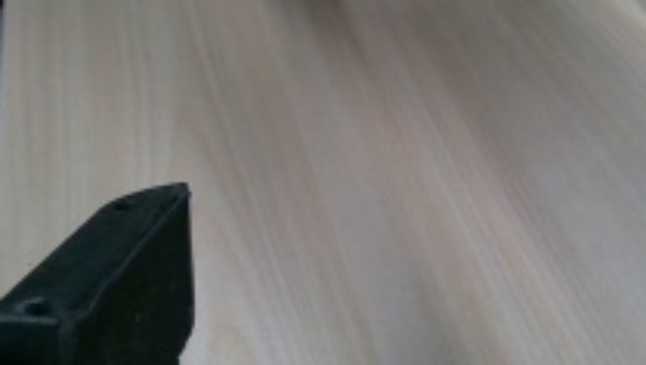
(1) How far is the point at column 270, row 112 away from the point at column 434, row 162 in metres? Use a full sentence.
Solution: The vector from the point at column 270, row 112 to the point at column 434, row 162 has a length of 0.061 m.
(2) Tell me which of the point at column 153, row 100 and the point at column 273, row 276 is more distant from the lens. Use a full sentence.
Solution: Seen from the camera, of the point at column 153, row 100 and the point at column 273, row 276 the further one is the point at column 153, row 100.
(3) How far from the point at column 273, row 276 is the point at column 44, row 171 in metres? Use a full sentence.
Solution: The Euclidean distance from the point at column 44, row 171 to the point at column 273, row 276 measures 0.099 m.
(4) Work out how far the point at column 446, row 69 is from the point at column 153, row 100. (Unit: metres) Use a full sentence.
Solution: distance from the point at column 446, row 69 to the point at column 153, row 100 is roughly 0.105 m
